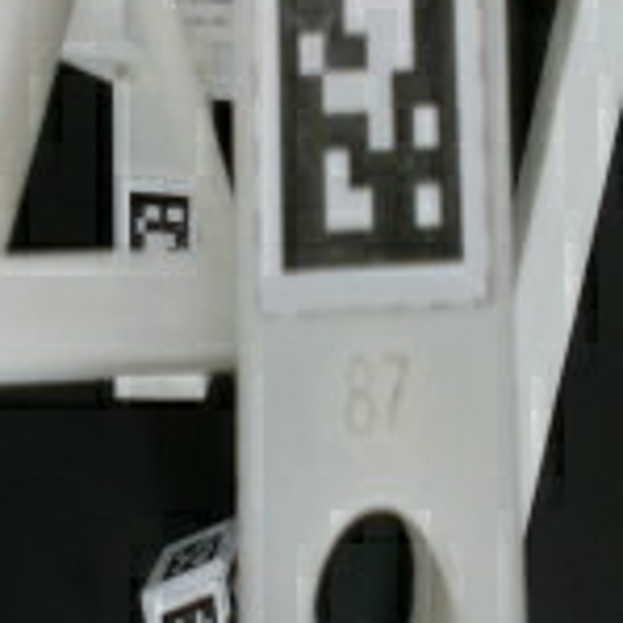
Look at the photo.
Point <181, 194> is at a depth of 21.9 cm.
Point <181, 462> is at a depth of 26.4 cm.
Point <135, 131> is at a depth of 21.6 cm.
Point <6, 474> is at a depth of 27.0 cm.
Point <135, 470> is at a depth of 26.6 cm.
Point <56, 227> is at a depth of 26.2 cm.
